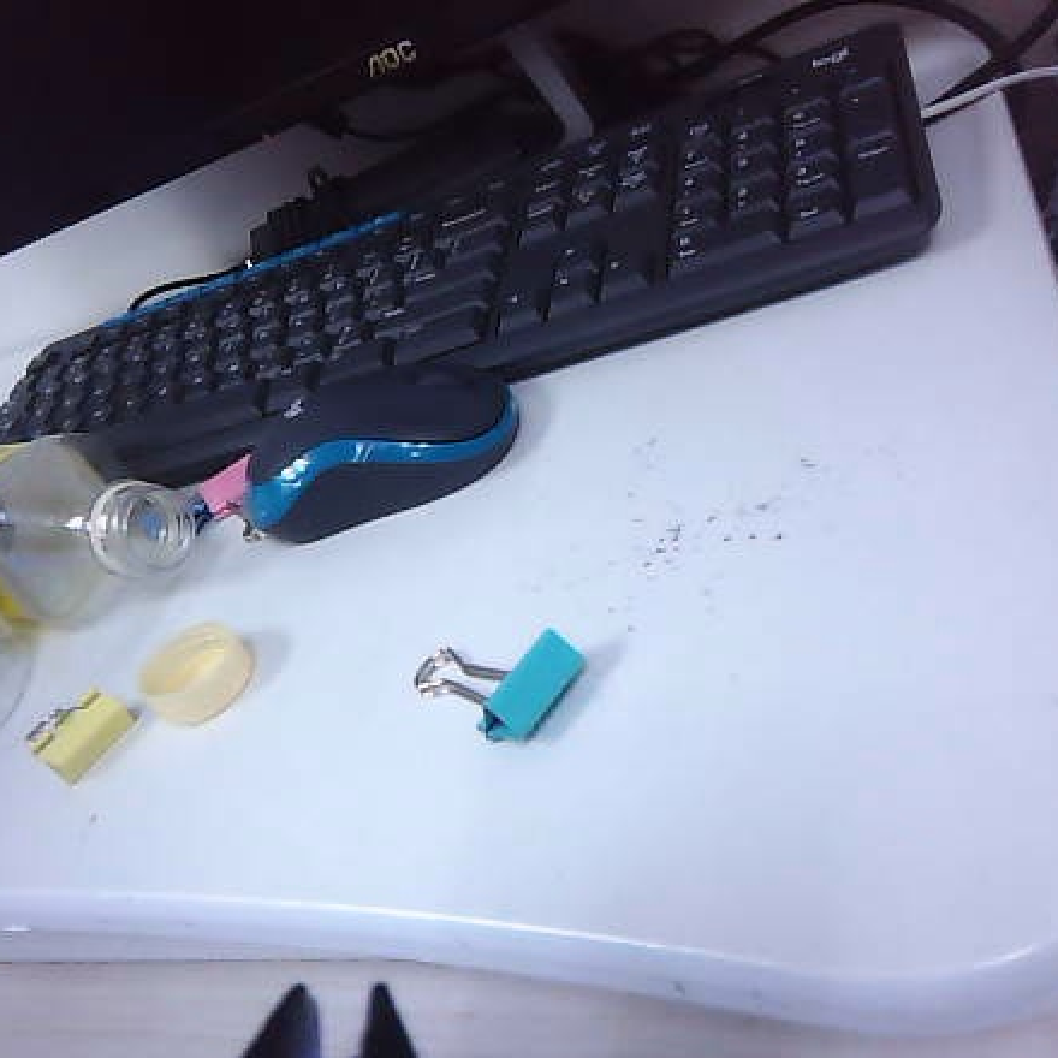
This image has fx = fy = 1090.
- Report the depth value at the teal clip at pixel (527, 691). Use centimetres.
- The depth is 24.6cm.
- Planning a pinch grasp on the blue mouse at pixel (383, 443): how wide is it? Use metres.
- 0.046m, roughly.
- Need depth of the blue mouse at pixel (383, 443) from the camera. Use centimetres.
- I'd estimate 34.3cm.
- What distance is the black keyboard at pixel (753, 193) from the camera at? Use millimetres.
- It's roughly 364mm from the lens.
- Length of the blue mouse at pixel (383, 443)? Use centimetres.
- My estimate is 9.1cm.
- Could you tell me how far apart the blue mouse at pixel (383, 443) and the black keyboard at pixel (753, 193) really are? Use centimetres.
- Approximately 15.0cm.
